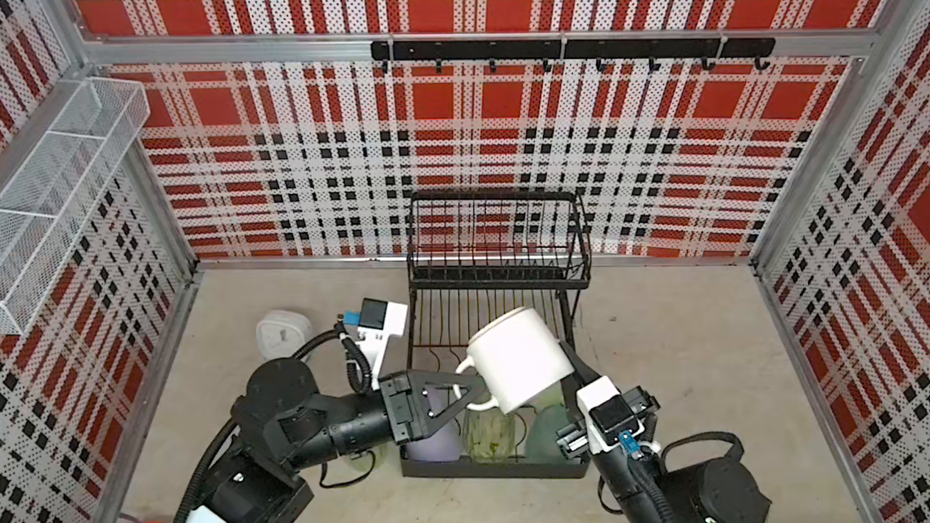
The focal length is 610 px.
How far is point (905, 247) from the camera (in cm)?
88.9
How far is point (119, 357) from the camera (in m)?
1.040
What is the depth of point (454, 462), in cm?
92.2
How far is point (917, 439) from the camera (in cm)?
86.8
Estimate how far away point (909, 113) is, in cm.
88.3
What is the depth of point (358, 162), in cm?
111.2
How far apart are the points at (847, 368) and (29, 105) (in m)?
1.308
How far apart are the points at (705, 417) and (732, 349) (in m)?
0.171
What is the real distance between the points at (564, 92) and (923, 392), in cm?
69.5
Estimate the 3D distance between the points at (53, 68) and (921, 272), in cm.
127.3
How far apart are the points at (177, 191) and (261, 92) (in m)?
0.287
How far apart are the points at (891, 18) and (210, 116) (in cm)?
105.5
